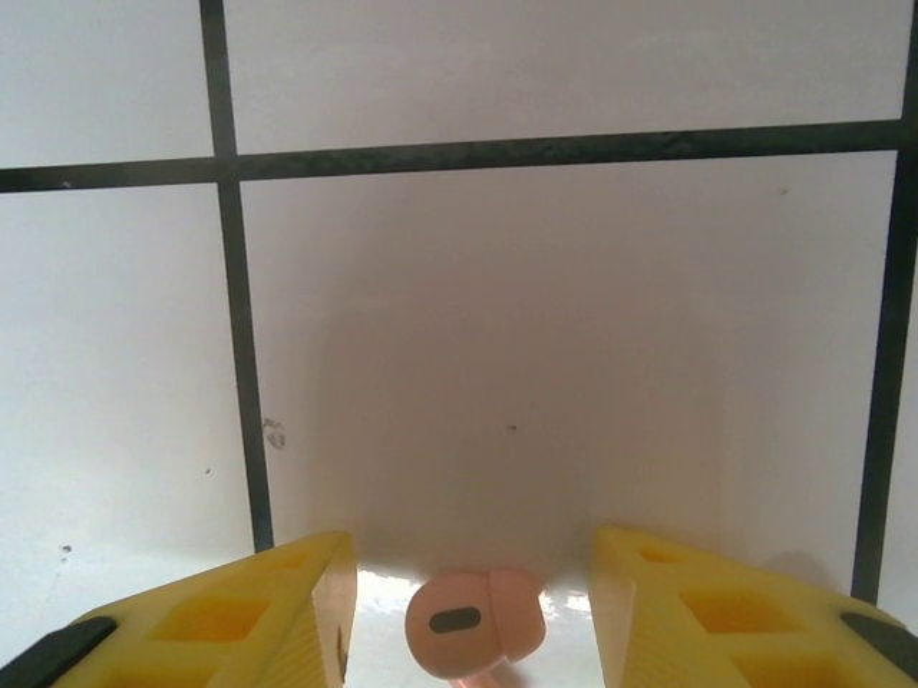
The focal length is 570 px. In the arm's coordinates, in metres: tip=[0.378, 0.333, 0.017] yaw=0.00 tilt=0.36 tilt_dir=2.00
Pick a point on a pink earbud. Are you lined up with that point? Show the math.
Pink earbud: pixel (471, 619)
Where the gripper would land: (471, 558)
Gap right in the picture ≈ 0.001 m
Gap up in the picture ≈ -0.006 m
Picture right, in the arm's axes = (cos(yaw), sin(yaw)) = (cos(0.00), sin(0.00)) = (1.000, 0.000)
Picture up, in the arm's axes = (-sin(yaw), cos(yaw)) = (0.000, 1.000)
Move = gap right × picture right + gap up × picture up = 0.001 × (1.000, 0.000) + (-0.006) × (0.000, 1.000) = (0.001, -0.006) m
New position = tip + move = (0.378, 0.333) + (0.001, -0.006) = (0.379, 0.327) m
Length of the move = √(0.001² + (-0.006)²) = 0.006 m
Lined up (within 0.02 m)? 0.006 < 0.02, so yes
